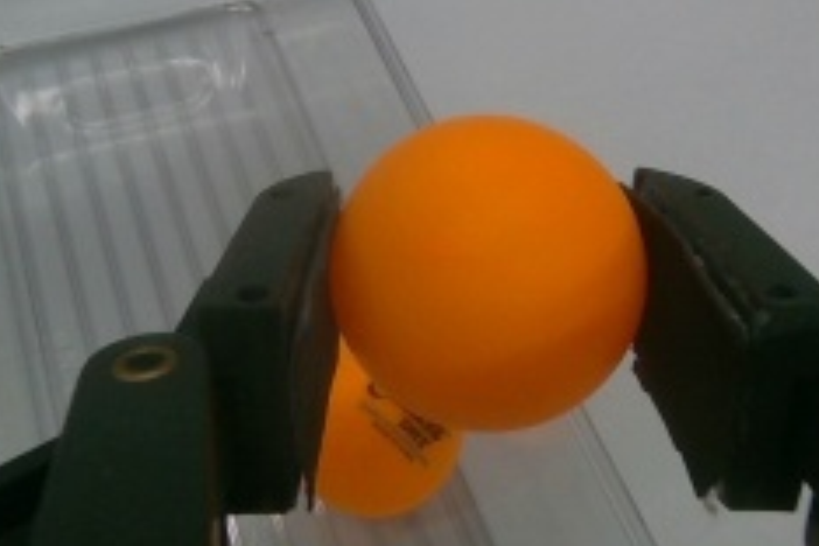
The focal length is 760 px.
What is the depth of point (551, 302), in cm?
7.7
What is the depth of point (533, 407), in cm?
8.2
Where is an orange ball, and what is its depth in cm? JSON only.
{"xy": [488, 253], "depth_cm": 7.4}
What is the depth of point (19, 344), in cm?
19.0
